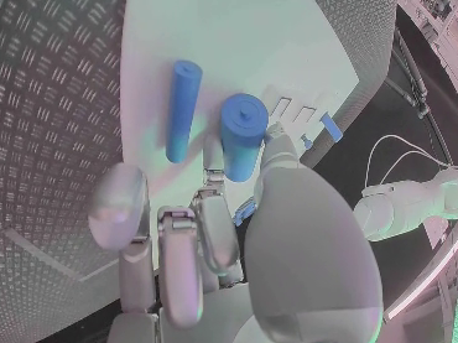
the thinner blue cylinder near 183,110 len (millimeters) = 48
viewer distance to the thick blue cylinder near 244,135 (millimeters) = 109
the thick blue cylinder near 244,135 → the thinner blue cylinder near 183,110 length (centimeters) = 4.5
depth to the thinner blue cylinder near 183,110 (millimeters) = 75
